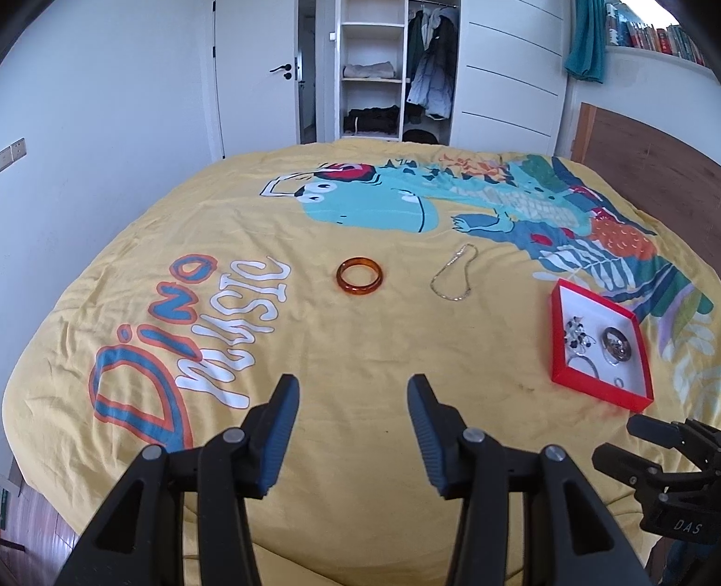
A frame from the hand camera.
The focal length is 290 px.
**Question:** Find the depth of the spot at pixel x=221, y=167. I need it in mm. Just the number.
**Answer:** 1014

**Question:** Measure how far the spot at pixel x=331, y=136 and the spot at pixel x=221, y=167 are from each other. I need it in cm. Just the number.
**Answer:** 75.1

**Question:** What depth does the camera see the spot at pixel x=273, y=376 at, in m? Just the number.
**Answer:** 0.313

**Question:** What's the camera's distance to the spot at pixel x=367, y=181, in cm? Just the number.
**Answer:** 78.6

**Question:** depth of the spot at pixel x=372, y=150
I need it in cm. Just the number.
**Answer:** 106.5

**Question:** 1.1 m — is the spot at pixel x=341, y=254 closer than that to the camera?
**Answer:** Yes

